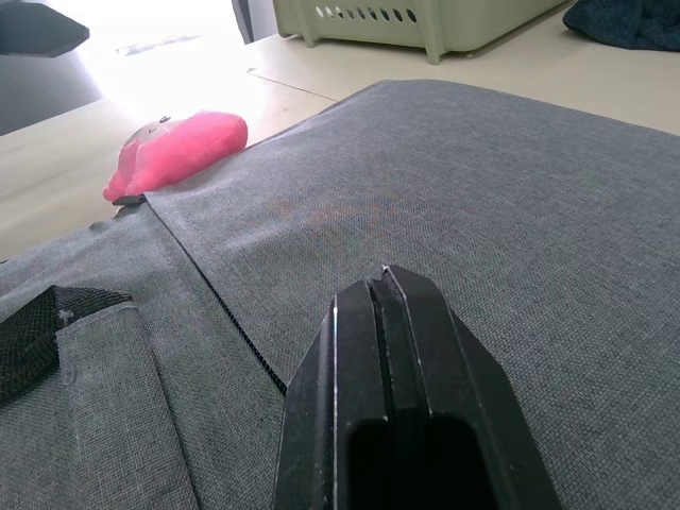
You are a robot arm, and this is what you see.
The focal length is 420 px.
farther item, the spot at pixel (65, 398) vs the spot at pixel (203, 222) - the spot at pixel (203, 222)
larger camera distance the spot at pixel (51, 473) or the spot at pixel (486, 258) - the spot at pixel (486, 258)
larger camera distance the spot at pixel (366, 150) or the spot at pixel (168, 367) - the spot at pixel (366, 150)
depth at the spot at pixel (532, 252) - 116 mm
